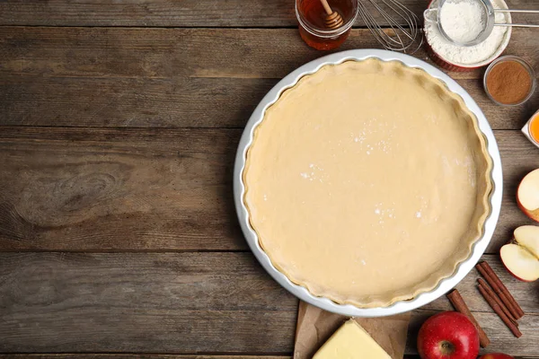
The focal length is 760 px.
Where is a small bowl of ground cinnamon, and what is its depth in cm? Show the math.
Pixel: (509, 81)
Endpoints: (483, 78), (535, 83)
Size in the image = √((535 − 483)² + (83 − 78)²) = 52 px
Real size ≈ 6.1 cm
Depth = focal length × real size ÷ size in the image = 760 × 6.1 ÷ 52 = 89.2 cm
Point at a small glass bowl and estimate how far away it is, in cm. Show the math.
Pixel: (525, 66)
Endpoints: (483, 76), (536, 81)
Size in the image = √((536 − 483)² + (81 − 76)²) = 53 px
Real size ≈ 6.2 cm
Depth = focal length × real size ÷ size in the image = 760 × 6.2 ÷ 53 = 88.9 cm
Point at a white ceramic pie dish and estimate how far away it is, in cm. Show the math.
Pixel: (301, 289)
Endpoints: (260, 103), (468, 270)
Size in the image = √((468 − 260)² + (270 − 103)²) = 267 px
Real size ≈ 29.6 cm
Depth = focal length × real size ÷ size in the image = 760 × 29.6 ÷ 267 = 84.3 cm
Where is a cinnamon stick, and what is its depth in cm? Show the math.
Pixel: (500, 289)
Endpoints: (480, 262), (521, 317)
Size in the image = √((521 − 480)² + (317 − 262)²) = 69 px
Real size ≈ 8.0 cm
Depth = focal length × real size ÷ size in the image = 760 × 8.0 ÷ 69 = 88.1 cm
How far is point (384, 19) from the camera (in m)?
0.904
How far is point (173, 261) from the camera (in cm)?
90.4
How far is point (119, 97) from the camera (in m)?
0.914
